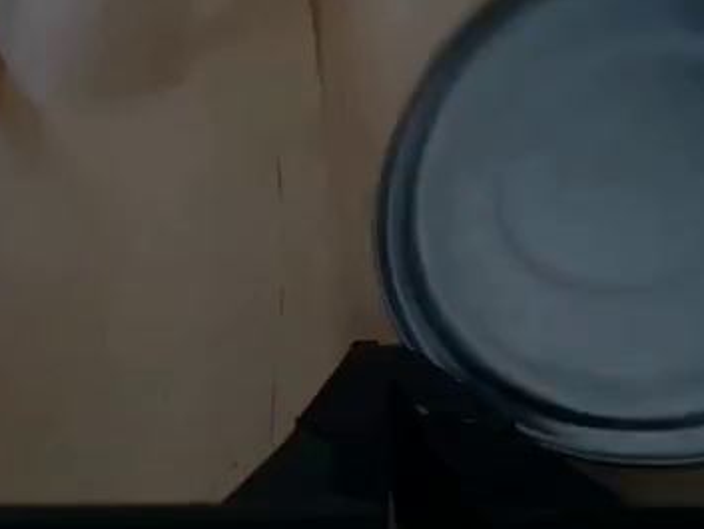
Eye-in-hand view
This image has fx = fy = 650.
How far from the camera would you say the spot at <92, 16> is in mm?
246

How do the spot at <268, 192> and the spot at <120, 64> compare, which is closer to the camera?
spot at <268, 192>

What's the camera depth reading for the spot at <395, 72> in mm?
191

So is the spot at <168, 300> further from the camera than 60 mm, would you say?
Yes.

What depth does the camera see the spot at <92, 216> at in mm?
170

what depth is the spot at <599, 460> at
[mm]
104

